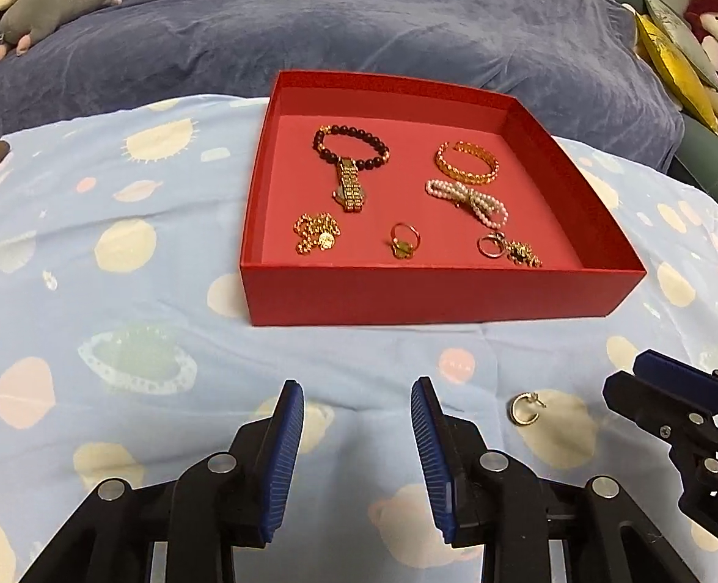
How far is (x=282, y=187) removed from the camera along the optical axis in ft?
0.867

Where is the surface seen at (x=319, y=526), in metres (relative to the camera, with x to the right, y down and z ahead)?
(-0.016, 0.098, 0.136)

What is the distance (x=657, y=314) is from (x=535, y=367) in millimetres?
158

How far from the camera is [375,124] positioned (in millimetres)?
337

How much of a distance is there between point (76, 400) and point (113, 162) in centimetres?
21.6

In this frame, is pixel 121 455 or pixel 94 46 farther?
pixel 94 46

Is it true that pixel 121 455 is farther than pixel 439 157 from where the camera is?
No

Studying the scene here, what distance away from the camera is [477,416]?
0.579 feet

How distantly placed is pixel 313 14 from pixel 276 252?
0.702 metres

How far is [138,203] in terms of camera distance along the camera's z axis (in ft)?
0.770

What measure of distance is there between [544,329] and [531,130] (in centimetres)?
20.4

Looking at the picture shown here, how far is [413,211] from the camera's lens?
0.874ft

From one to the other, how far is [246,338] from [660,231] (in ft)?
1.421

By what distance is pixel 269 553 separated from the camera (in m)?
0.126

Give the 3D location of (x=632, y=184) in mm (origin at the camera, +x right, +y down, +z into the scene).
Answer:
(348, -138, 377)

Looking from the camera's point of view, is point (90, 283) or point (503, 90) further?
point (503, 90)

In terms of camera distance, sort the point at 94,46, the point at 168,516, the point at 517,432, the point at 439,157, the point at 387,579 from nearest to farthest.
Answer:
1. the point at 168,516
2. the point at 387,579
3. the point at 517,432
4. the point at 439,157
5. the point at 94,46

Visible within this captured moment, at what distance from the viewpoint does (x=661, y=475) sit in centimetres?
15.9

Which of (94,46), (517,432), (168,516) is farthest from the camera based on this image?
(94,46)

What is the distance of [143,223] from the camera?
0.225 m

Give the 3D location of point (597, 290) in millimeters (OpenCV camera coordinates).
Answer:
(146, -1, 199)

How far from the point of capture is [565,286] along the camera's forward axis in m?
0.190

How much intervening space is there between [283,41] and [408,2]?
1.401 ft
